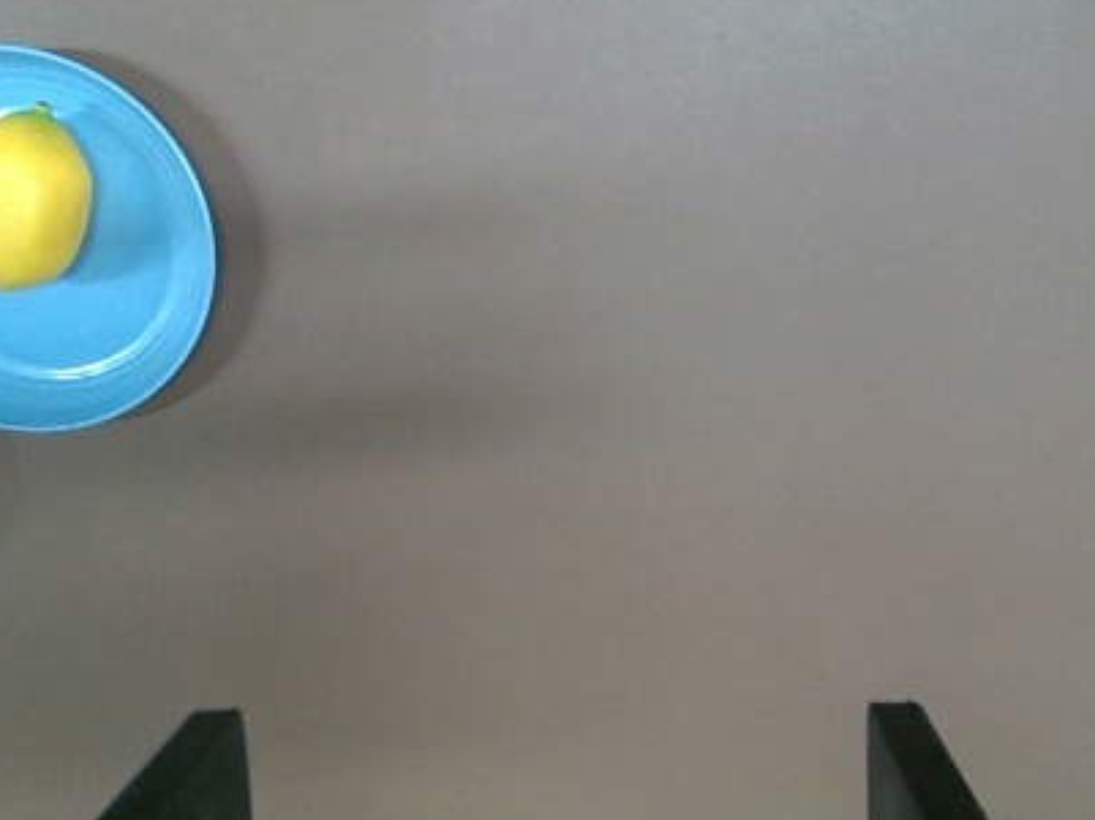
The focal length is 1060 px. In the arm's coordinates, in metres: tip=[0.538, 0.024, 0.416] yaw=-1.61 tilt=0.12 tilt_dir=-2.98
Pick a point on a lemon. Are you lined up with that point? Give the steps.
Lemon: pixel (14, 197)
Spot straight below the gripper: (583, 264)
Gap right in the image ≈ -0.264 m
Gap up in the image ≈ 0.047 m
Image right, in the arm's axes = (cos(yaw), sin(yaw)) = (cos(-1.61), sin(-1.61)) = (-0.039, -0.999)
Image up, in the arm's axes = (-sin(yaw), cos(yaw)) = (0.999, -0.039)
Move = gap right × image right + gap up × image up = -0.264 × (-0.039, -0.999) + 0.047 × (0.999, -0.039) = (0.057, 0.262) m
Target = tip + move = (0.538, 0.024) + (0.057, 0.262) = (0.595, 0.286) m
Distance to move = √(0.057² + 0.262²) = 0.268 m
Lined up (within 0.02 m)? 0.268 ≥ 0.02, so no
